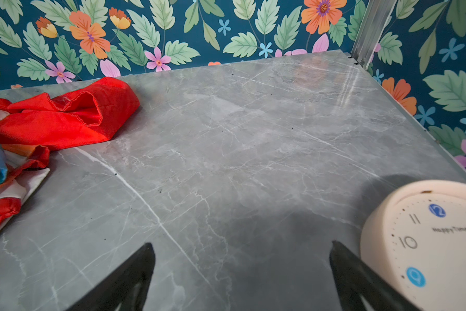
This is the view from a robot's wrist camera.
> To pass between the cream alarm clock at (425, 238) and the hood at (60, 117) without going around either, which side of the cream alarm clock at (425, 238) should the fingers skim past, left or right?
left
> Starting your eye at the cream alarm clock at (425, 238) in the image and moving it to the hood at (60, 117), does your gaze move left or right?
left
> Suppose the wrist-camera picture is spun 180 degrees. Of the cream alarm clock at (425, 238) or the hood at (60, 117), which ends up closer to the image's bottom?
the hood
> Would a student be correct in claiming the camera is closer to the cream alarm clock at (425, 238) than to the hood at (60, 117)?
yes
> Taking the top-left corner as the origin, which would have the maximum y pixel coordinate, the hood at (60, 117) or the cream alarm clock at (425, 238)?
the cream alarm clock
